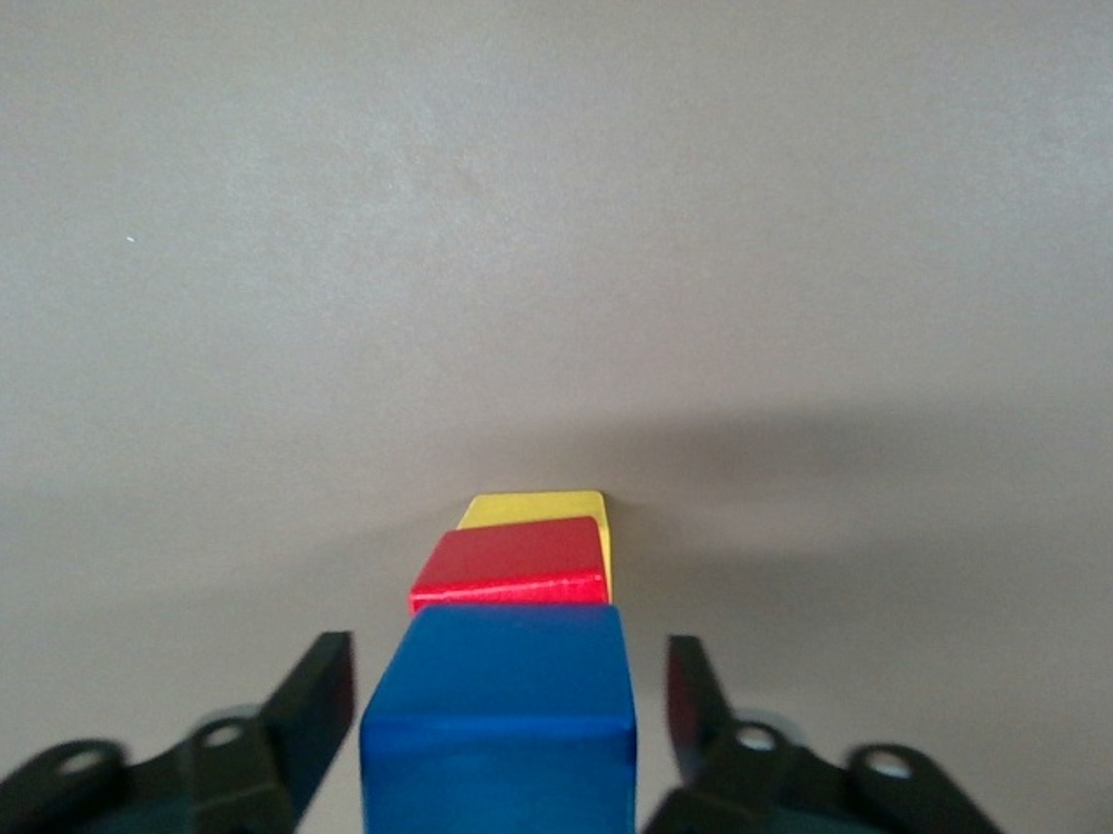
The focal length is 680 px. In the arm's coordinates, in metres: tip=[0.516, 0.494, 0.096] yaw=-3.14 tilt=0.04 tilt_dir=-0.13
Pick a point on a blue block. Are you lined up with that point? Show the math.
Blue block: pixel (499, 728)
Spot straight below the gripper: (516, 664)
Error right in the picture: about 0.001 m
Error up in the picture: about 0.010 m, after correcting for the viewing angle (in raw pixels, the point is below the landing spot)
Picture right, in the arm's axes = (cos(yaw), sin(yaw)) = (cos(-3.14), sin(-3.14)) = (-1.000, -0.002)
Picture up, in the arm's axes = (-sin(yaw), cos(yaw)) = (0.002, -1.000)
Move = error right * picture right + error up * picture up = 0.001 * (-1.000, -0.002) + 0.010 * (0.002, -1.000) = (-0.001, -0.010) m
New position = tip + move = (0.516, 0.494) + (-0.001, -0.010) = (0.515, 0.484) m
Length of the move = sqrt((-0.001)^2 + (-0.010)^2) = 0.010 m
Lined up (within 0.02 m)? 0.010 < 0.02, so yes
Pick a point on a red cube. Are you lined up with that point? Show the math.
Red cube: pixel (531, 563)
Spot straight below the gripper: (516, 664)
Error right in the picture: about 0.002 m
Error up in the picture: about 0.020 m
Picture right, in the arm's axes = (cos(yaw), sin(yaw)) = (cos(-3.14), sin(-3.14)) = (-1.000, -0.002)
Picture up, in the arm's axes = (-sin(yaw), cos(yaw)) = (0.002, -1.000)
Move = error right * picture right + error up * picture up = 0.002 * (-1.000, -0.002) + 0.020 * (0.002, -1.000) = (-0.002, -0.020) m
New position = tip + move = (0.516, 0.494) + (-0.002, -0.020) = (0.514, 0.474) m
Length of the move = sqrt((-0.002)^2 + (-0.020)^2) = 0.02010 m
Lined up (within 0.02 m)? 0.02010 >= 0.02, so no
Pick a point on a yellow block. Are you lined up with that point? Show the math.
Yellow block: pixel (499, 508)
Spot straight below the gripper: (516, 664)
Error right in the picture: about -0.014 m
Error up in the picture: about 0.018 m
Picture right, in the arm's axes = (cos(yaw), sin(yaw)) = (cos(-3.14), sin(-3.14)) = (-1.000, -0.002)
Picture up, in the arm's axes = (-sin(yaw), cos(yaw)) = (0.002, -1.000)
Move = error right * picture right + error up * picture up = -0.014 * (-1.000, -0.002) + 0.018 * (0.002, -1.000) = (0.014, -0.018) m
New position = tip + move = (0.516, 0.494) + (0.014, -0.018) = (0.530, 0.476) m
Length of the move = sqrt(0.014^2 + (-0.018)^2) = 0.023 m
Lined up (within 0.02 m)? 0.023 >= 0.02, so no
